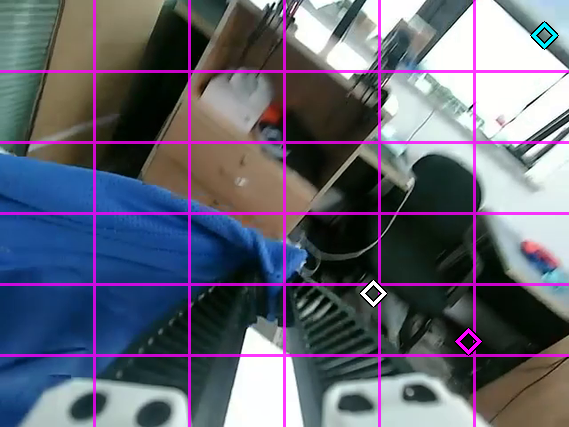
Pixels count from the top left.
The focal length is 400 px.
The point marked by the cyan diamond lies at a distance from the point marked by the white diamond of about 1.58 m.
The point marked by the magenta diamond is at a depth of 2.42 m.
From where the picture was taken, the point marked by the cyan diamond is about 2.05 m away.
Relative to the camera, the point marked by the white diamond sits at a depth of 2.18 m.
